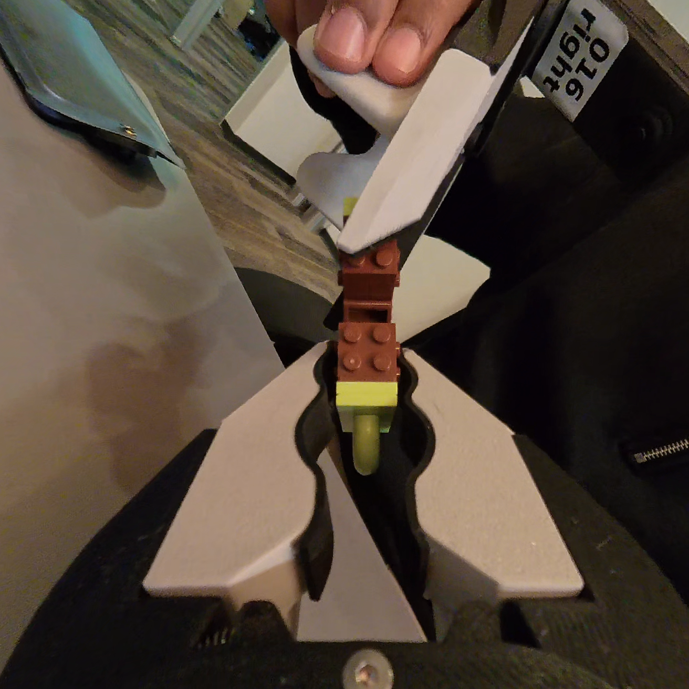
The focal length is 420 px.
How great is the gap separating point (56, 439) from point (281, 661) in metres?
0.160

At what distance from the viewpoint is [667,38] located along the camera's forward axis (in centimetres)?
17.2

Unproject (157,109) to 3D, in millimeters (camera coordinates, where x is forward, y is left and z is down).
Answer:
(2351, 914, -1151)

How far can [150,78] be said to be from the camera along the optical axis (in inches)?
100.20

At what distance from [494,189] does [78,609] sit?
38.6 cm

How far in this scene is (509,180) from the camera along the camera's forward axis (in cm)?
35.9

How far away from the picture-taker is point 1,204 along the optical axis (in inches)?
9.14

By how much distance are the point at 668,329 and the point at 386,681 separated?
0.297 meters

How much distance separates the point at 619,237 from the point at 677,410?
0.441 feet

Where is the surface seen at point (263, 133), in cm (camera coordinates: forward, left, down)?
(300.6, 50.0, -135.6)

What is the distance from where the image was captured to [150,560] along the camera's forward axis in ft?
0.217

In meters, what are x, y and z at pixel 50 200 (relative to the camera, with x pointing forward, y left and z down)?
(0.260, 0.161, -0.077)

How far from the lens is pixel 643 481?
9.29 inches

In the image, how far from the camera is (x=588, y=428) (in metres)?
0.262

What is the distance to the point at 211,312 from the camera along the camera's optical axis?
12.04 inches

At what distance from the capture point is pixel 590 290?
29.6cm
